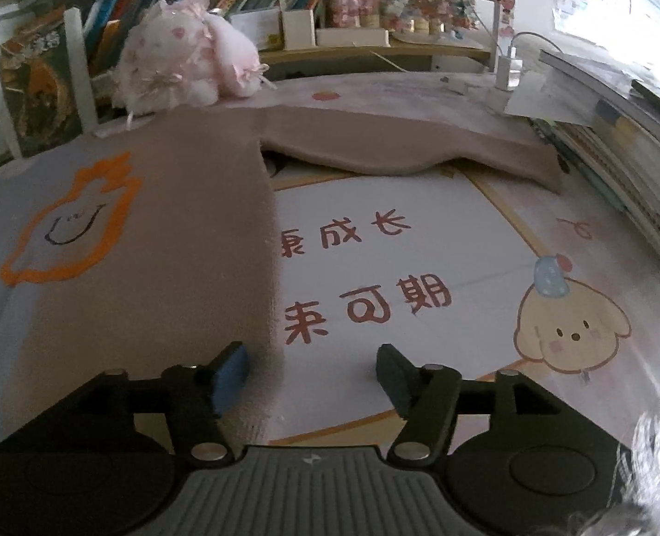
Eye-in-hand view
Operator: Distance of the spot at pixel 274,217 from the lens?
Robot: 8.9 inches
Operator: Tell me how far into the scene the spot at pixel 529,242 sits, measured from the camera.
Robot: 8.7 inches
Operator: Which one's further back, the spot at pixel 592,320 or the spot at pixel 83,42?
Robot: the spot at pixel 83,42
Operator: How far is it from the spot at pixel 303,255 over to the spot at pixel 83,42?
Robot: 23.5 inches
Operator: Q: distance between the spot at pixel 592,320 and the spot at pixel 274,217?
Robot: 8.8 inches
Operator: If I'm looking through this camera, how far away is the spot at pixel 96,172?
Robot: 12.0 inches
